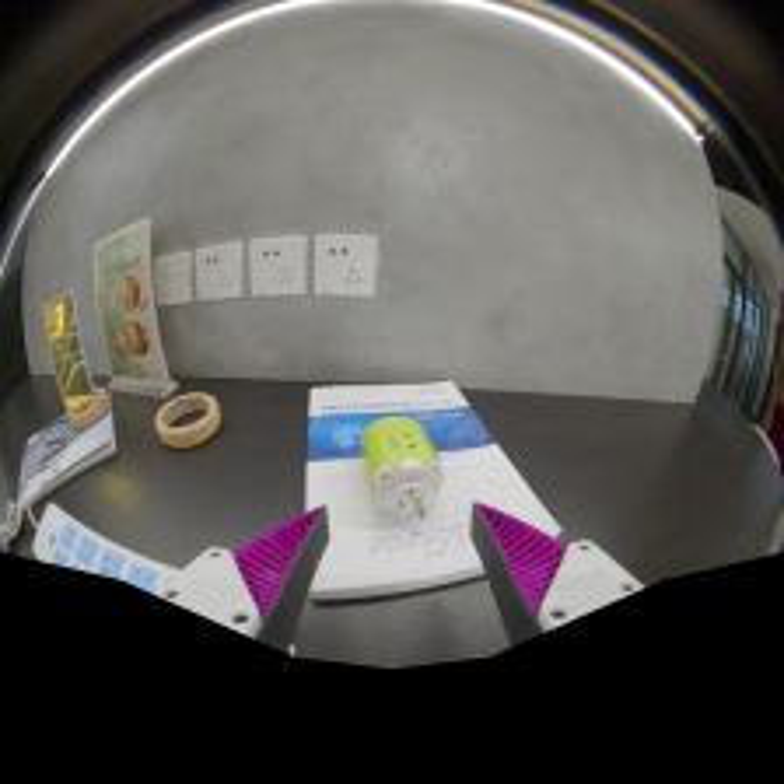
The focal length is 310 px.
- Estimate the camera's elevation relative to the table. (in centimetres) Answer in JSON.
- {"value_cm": 23.5}
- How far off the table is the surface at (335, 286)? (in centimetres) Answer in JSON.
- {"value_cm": 15.7}
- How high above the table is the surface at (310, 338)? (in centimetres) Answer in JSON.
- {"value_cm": 7.6}
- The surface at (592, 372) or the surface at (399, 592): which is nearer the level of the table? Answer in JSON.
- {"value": "surface at (399, 592)"}
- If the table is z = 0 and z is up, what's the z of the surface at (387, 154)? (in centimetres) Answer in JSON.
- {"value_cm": 35.8}
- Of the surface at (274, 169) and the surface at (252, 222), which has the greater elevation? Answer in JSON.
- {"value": "surface at (274, 169)"}
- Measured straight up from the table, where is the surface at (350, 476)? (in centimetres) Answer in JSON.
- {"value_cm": 2.0}
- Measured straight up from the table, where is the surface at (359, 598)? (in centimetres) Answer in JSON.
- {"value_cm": 0.0}
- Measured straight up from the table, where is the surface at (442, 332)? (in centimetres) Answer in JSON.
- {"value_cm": 9.4}
